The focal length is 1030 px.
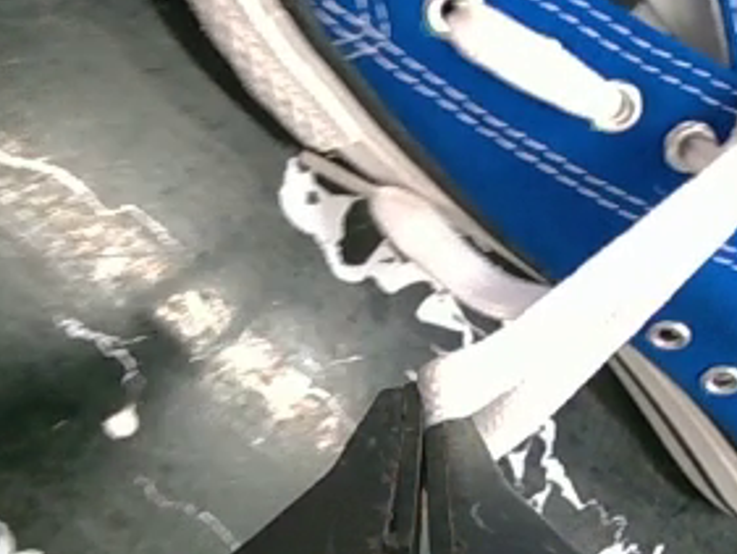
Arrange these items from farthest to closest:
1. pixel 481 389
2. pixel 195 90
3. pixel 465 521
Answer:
pixel 195 90 > pixel 481 389 > pixel 465 521

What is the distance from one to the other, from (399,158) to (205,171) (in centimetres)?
3.7

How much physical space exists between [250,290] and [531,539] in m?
0.119

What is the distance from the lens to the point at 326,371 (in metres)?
0.210

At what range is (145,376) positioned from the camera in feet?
0.633

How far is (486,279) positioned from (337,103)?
4.4cm

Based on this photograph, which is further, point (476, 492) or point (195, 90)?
point (195, 90)

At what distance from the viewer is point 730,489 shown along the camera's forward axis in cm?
24.1

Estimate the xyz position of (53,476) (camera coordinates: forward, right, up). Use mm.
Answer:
(186, -56, -36)

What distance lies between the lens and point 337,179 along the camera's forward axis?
0.685ft

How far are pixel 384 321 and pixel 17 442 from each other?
75 mm

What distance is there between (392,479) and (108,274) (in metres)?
0.098

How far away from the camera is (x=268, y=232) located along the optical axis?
20.3 centimetres

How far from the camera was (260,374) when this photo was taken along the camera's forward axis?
8.01 inches

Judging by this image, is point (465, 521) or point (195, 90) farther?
point (195, 90)

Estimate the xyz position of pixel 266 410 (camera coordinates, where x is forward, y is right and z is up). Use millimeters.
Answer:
(204, -20, -26)

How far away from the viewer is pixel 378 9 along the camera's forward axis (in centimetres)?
16.8

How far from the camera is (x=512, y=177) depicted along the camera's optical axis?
0.183m

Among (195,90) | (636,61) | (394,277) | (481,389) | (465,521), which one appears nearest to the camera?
(465,521)

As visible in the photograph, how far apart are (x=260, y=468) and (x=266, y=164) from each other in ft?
0.197

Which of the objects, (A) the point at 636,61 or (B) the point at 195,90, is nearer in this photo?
(A) the point at 636,61

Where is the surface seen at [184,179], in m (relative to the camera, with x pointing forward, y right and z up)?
(0.195, -0.034, 0.018)

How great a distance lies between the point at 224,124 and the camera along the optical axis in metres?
0.197
